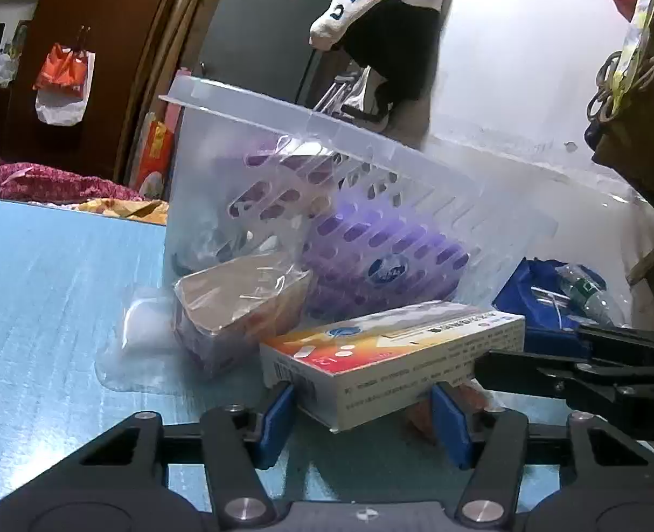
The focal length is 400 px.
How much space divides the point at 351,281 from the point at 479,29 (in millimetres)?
1303

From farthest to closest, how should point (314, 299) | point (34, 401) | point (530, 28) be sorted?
point (530, 28) > point (314, 299) > point (34, 401)

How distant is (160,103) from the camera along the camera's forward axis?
2315 millimetres

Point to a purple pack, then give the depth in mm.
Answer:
[385, 250], 243 mm

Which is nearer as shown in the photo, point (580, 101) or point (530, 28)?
point (580, 101)

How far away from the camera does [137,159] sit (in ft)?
7.401

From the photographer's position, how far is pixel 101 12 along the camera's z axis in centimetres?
166.8

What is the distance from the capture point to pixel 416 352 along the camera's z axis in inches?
5.66

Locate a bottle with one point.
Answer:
(591, 295)

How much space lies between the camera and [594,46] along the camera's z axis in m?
0.748

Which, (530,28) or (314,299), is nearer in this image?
(314,299)

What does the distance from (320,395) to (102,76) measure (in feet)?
7.920

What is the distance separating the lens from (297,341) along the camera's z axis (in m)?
0.171

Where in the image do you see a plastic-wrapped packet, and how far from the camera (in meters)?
(239, 304), 0.173 meters

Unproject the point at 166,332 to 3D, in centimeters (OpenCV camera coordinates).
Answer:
(-8.5, 3.3, 19.7)

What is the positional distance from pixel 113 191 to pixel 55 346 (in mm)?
1125

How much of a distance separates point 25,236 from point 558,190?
0.982 metres

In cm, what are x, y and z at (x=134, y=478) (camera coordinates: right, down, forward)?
(-3.9, 4.0, 6.5)

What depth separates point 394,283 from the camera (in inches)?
10.18

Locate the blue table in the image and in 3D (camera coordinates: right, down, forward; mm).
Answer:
(29,304), at (-165, 17, 177)

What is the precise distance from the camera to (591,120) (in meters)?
0.597

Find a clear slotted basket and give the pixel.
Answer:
[363, 170]
